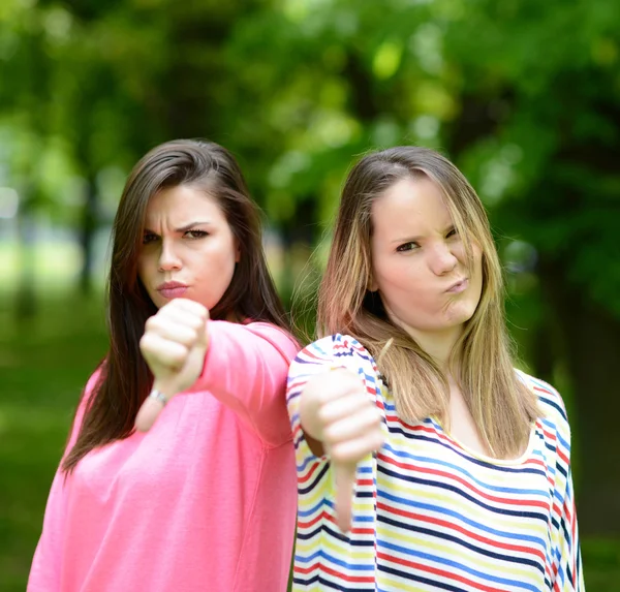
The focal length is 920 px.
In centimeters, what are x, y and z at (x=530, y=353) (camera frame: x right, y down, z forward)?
(255, 67, 1058)

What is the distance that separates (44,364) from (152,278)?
14.6 m

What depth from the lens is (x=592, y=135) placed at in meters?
5.39

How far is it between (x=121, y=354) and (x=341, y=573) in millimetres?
861

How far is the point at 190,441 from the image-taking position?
2025 millimetres

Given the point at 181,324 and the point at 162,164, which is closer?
the point at 181,324

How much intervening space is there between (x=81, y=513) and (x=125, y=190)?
753 millimetres

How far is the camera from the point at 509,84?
18.7 ft

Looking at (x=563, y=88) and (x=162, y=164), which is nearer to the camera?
(x=162, y=164)

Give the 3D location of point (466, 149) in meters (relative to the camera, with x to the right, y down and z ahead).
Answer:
(1.11, -1.04, 6.51)

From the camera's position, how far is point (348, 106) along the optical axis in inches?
347

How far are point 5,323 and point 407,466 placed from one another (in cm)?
2218

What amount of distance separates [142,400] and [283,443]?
43cm

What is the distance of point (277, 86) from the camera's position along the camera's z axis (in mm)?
8047

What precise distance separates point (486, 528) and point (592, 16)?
10.6 feet

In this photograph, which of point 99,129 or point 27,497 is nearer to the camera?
point 27,497

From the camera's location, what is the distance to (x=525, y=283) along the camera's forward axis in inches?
263

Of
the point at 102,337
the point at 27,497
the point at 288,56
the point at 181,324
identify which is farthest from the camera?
the point at 102,337

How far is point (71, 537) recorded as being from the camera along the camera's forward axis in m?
2.13

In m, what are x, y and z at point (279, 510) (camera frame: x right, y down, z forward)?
(-0.07, 0.48, 2.03)

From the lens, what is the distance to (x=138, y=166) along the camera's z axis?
2.14 meters

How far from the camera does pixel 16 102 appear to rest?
1159 cm

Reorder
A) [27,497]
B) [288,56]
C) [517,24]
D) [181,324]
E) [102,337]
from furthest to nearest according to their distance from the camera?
1. [102,337]
2. [27,497]
3. [288,56]
4. [517,24]
5. [181,324]
